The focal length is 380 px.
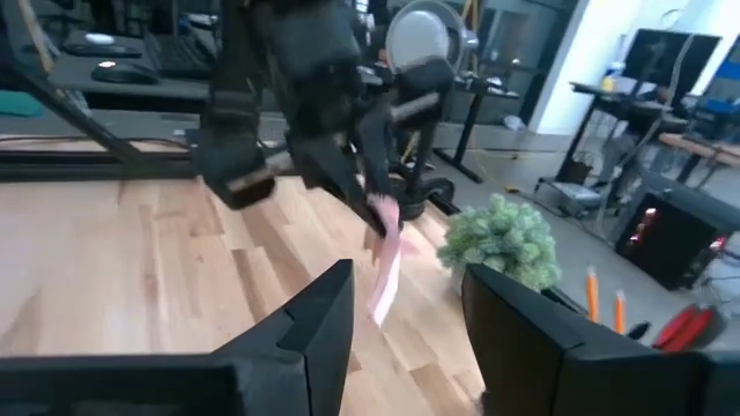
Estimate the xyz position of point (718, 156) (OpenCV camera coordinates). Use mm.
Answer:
(2261, -338, 2462)

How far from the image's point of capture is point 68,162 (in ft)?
1.89

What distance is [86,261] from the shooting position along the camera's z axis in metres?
0.43

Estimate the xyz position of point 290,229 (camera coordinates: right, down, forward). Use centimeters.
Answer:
(-13.6, 3.4, 57.7)

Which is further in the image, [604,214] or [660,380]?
[604,214]

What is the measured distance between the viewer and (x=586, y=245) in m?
2.71

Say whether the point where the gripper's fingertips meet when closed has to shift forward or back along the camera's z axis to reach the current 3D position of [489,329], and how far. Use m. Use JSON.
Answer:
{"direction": "back", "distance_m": 0.025}

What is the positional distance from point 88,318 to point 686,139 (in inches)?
133.91

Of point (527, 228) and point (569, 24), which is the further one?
point (569, 24)

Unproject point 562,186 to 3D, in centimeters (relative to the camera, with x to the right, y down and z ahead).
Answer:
(164.2, -18.5, 333.3)

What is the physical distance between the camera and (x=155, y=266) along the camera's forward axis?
446 mm

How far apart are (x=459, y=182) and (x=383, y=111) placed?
3.12m

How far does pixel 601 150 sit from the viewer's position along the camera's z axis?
3474mm

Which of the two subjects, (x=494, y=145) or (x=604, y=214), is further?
(x=494, y=145)

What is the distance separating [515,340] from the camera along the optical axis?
0.07 metres

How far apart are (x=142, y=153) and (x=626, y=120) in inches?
140.60

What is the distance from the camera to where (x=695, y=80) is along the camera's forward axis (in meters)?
2.81

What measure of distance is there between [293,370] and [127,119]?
0.96 metres

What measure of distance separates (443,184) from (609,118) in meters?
3.33

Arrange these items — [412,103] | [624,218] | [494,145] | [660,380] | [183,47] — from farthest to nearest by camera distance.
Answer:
[494,145] > [624,218] > [183,47] > [412,103] > [660,380]

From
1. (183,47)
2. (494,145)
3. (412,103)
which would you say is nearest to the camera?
(412,103)

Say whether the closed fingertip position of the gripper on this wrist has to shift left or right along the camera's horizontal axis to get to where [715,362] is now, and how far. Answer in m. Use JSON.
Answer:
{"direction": "right", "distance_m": 0.021}

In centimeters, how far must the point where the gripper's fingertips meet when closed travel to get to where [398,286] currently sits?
41.2

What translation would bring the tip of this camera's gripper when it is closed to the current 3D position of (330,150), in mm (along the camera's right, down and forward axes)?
(-44, -57, 148)

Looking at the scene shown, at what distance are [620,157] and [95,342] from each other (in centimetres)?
377.2

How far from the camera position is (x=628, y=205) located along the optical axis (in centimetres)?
271.8

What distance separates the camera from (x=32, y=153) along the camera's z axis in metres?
0.57
